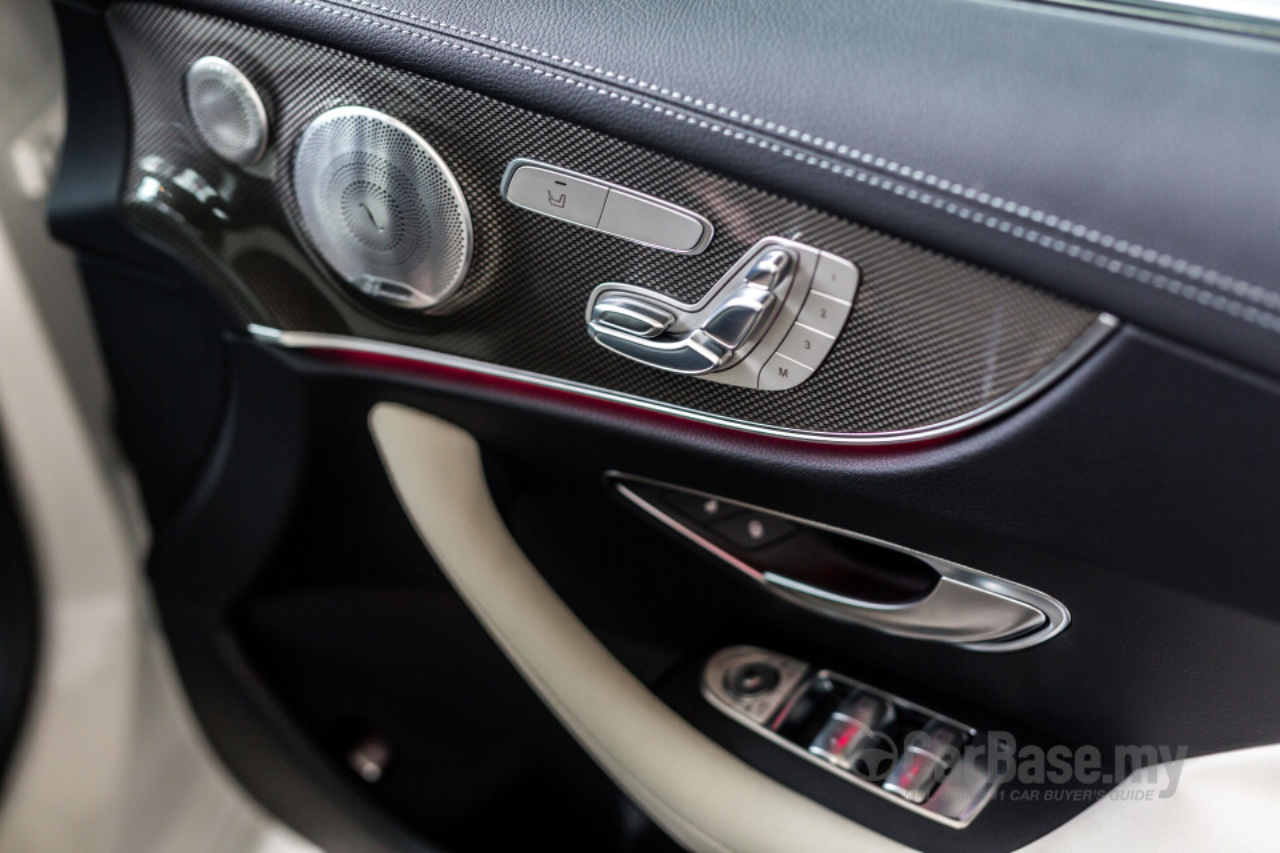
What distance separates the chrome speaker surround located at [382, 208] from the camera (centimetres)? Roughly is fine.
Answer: Around 81 cm.
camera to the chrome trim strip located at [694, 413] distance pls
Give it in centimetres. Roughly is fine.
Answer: Around 80 cm.
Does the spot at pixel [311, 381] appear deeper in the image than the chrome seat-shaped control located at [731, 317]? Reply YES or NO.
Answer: YES.
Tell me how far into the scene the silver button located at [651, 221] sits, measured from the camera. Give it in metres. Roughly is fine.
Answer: Around 0.76 m.
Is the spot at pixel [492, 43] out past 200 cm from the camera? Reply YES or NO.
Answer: NO.
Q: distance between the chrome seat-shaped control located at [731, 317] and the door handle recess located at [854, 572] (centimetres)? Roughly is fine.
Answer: Around 16 cm.
